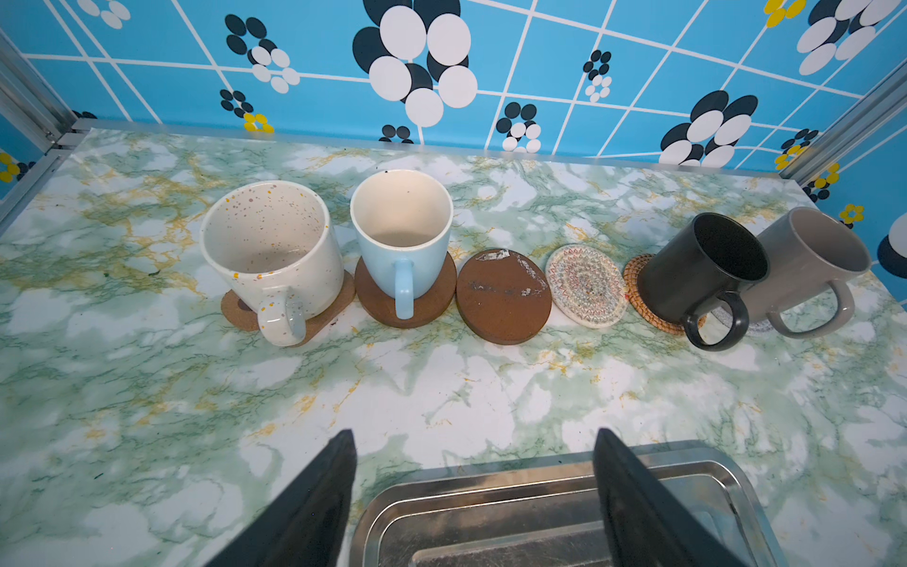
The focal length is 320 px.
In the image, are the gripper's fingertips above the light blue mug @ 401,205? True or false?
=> False
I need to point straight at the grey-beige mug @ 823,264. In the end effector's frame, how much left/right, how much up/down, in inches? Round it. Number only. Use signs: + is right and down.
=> 13, 2
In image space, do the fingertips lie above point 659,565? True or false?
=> True
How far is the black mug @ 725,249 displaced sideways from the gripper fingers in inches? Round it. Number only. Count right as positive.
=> 11
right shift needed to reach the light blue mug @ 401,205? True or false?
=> False
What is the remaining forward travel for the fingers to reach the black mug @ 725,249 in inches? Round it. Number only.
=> 10
